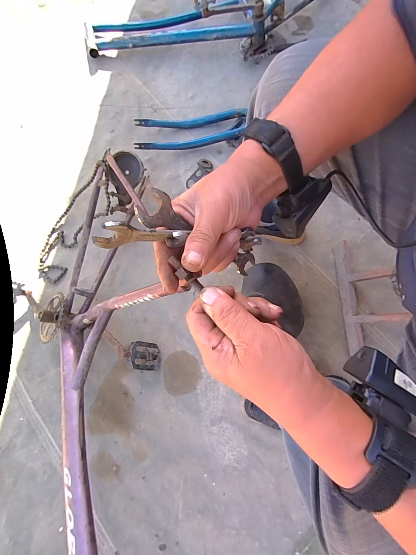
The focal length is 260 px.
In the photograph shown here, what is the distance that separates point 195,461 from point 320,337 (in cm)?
44.8

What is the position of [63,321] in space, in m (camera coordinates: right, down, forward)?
(-0.340, 0.104, 0.602)

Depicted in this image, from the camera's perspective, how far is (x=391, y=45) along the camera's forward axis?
21.2 centimetres

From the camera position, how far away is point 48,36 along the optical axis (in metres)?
1.142

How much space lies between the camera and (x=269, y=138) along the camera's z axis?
23.6 cm

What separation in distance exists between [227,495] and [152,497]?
0.587ft

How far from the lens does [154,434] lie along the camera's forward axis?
642 mm

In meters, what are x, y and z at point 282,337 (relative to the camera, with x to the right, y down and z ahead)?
(0.057, 0.046, 0.194)

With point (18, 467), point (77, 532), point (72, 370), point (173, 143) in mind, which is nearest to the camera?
point (77, 532)

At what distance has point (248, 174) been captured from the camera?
23.6cm

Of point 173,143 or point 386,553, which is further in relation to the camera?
point 173,143

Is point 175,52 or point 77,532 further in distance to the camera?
point 175,52

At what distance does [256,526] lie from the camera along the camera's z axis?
1.948 feet

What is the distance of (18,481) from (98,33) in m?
1.444

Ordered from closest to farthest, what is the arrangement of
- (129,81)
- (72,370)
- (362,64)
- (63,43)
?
(362,64)
(72,370)
(129,81)
(63,43)

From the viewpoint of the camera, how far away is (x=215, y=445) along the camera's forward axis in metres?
0.634

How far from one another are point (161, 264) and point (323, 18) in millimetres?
1226

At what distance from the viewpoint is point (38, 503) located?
0.613 meters

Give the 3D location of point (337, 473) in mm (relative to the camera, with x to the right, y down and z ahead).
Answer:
(95, 143, 187)

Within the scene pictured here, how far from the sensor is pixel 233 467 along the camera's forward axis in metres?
0.622

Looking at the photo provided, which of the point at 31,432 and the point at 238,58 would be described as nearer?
the point at 31,432

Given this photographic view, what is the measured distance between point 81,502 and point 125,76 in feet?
3.938

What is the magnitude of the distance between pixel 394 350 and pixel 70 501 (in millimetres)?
767
